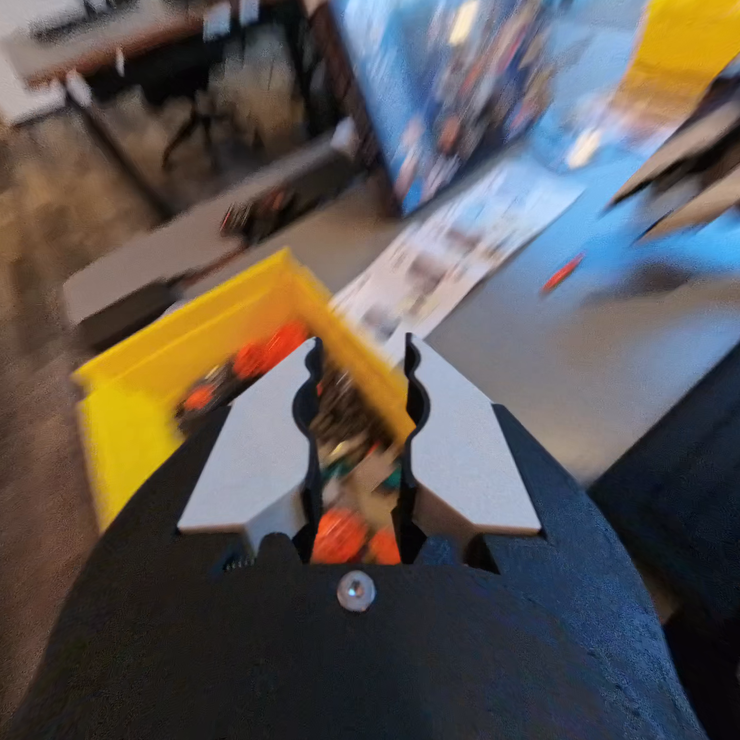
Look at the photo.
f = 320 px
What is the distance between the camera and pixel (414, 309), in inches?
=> 15 in or so.
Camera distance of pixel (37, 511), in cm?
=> It's about 110 cm away.
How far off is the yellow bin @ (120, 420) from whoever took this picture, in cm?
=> Maybe 27 cm.
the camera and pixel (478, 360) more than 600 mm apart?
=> no
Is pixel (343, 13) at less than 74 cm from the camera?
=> yes
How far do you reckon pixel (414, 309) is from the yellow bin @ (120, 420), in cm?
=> 31 cm
